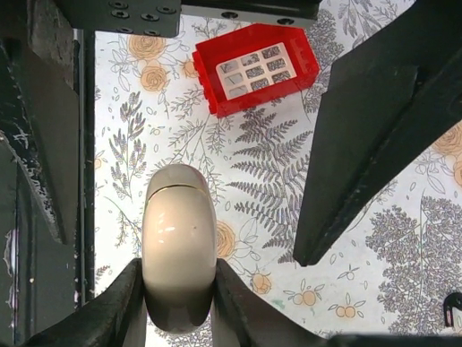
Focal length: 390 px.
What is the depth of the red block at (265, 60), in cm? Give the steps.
Actual span ~ 10.2 cm
Edge pixels: (201, 82), (310, 46)
Span in the image = sqrt((310 - 201)**2 + (82 - 46)**2) = 115 px
Distance = focal length * actual span / span in the image = 390 * 10.2 / 115 = 34.6 cm
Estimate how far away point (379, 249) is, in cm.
34.5
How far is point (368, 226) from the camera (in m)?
0.349
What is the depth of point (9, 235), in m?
0.377
